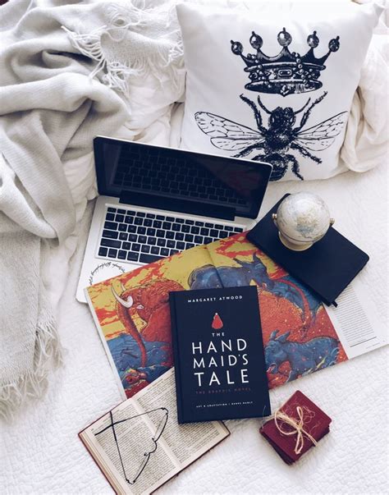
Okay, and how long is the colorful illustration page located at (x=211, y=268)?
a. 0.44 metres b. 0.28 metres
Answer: a
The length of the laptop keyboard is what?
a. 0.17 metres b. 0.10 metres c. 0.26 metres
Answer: c
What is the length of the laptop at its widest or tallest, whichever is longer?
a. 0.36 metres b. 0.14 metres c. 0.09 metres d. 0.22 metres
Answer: a
